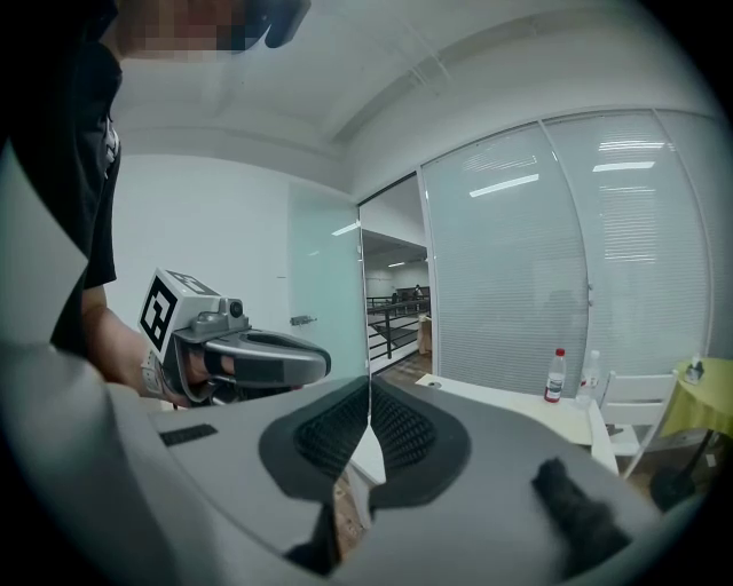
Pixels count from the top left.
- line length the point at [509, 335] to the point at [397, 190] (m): 1.92
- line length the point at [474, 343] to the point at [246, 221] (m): 2.11
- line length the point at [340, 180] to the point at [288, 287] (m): 1.56
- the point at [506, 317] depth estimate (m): 1.00
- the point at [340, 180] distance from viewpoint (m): 2.00
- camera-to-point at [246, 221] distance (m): 1.24
